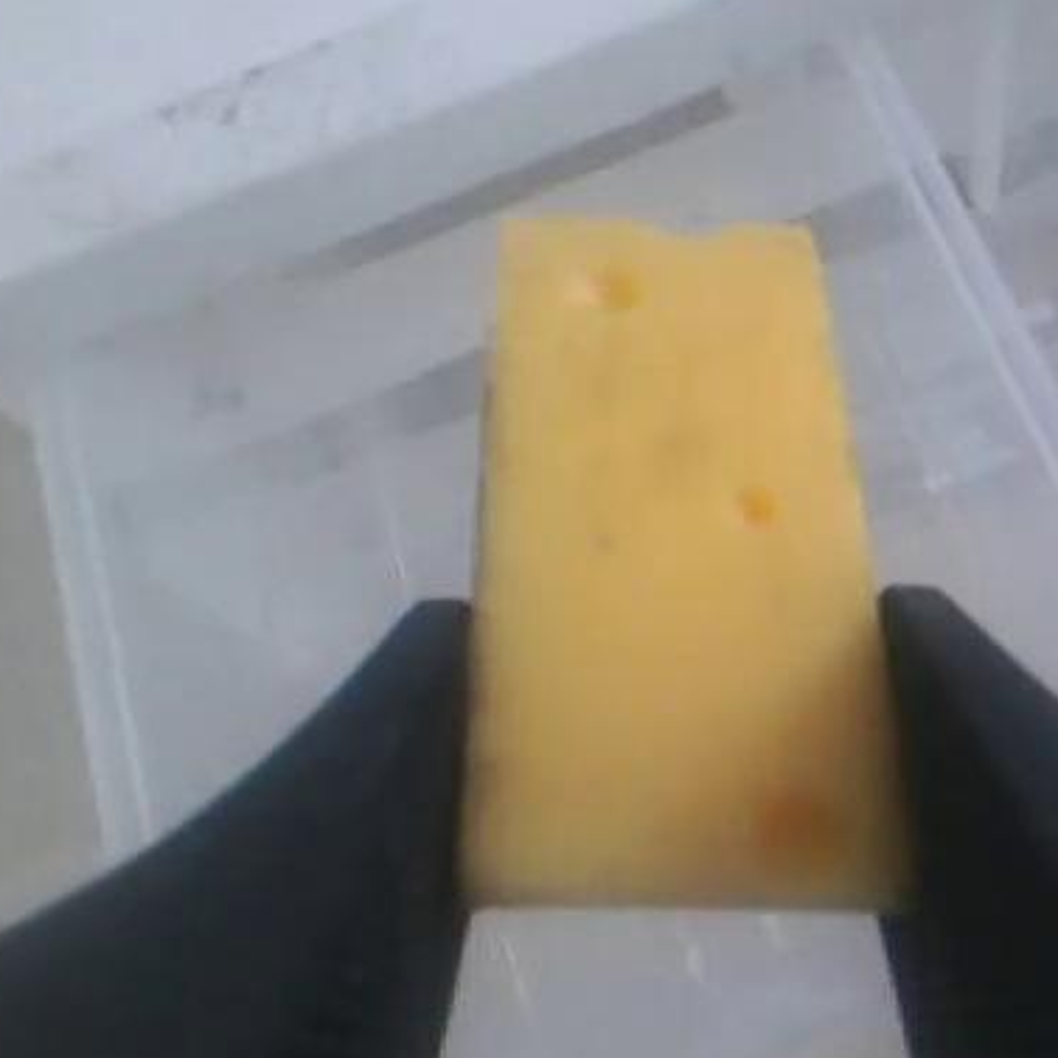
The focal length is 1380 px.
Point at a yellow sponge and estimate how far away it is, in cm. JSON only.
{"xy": [672, 554], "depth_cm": 11.5}
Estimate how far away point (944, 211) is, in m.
0.294
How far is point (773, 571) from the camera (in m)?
0.115
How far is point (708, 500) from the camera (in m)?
0.119
